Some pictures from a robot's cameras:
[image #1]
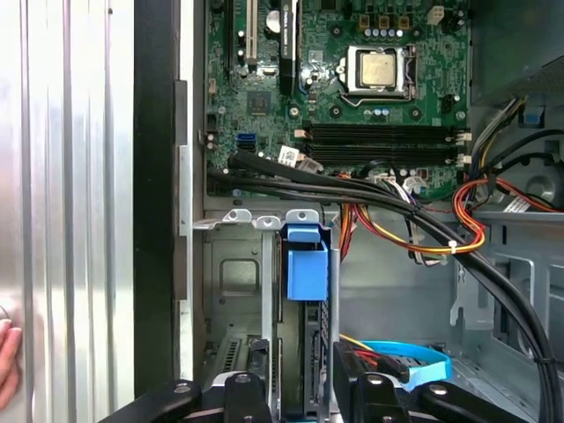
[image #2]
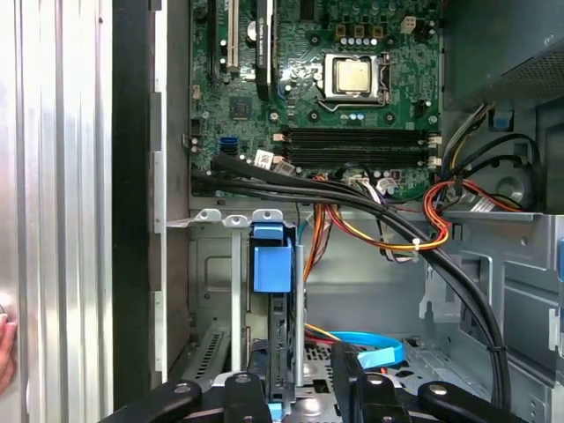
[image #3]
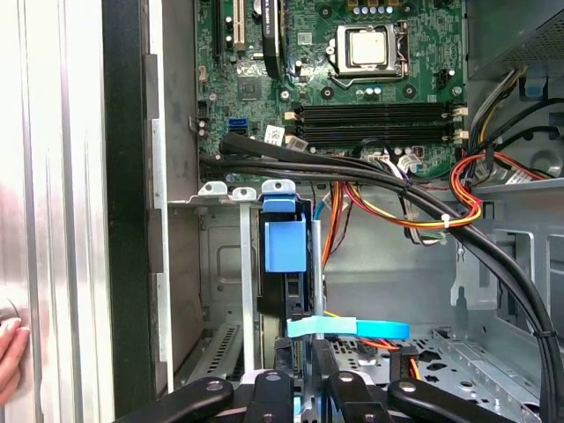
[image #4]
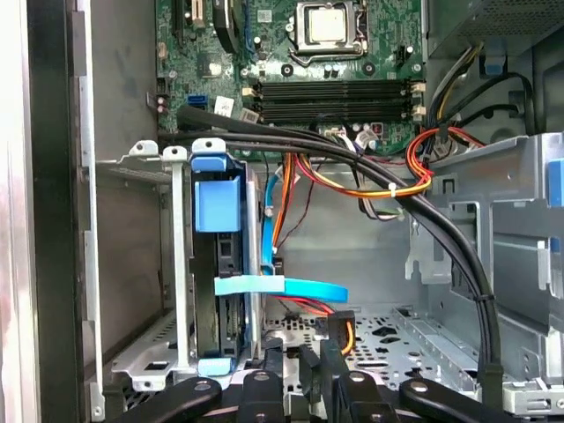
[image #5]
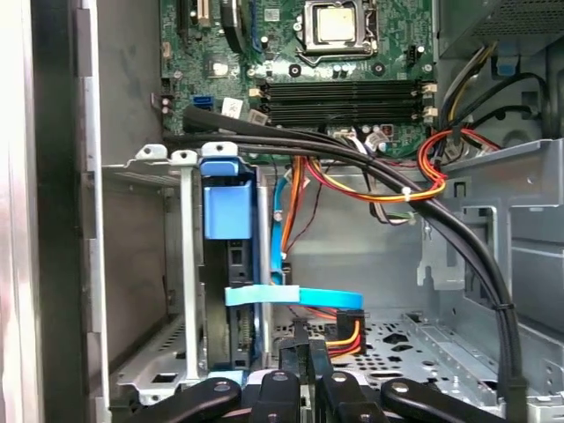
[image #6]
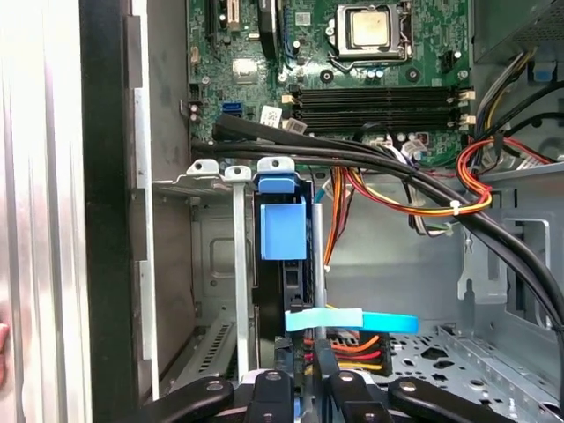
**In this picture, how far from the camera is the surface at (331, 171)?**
Approximately 25.1cm.

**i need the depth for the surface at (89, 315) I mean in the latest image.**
Approximately 14.8cm.

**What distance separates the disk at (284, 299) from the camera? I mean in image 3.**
Approximately 18.6cm.

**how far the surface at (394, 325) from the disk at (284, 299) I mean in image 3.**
Approximately 5.9cm.

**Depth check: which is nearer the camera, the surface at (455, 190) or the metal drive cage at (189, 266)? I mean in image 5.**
The metal drive cage at (189, 266).

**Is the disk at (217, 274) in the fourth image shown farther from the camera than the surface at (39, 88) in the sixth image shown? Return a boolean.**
False

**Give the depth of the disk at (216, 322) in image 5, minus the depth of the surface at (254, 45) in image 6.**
-12.5cm.

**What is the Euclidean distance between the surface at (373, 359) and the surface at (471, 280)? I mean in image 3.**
Approximately 10.1cm.

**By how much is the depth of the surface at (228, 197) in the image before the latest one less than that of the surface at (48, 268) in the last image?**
15.1cm.

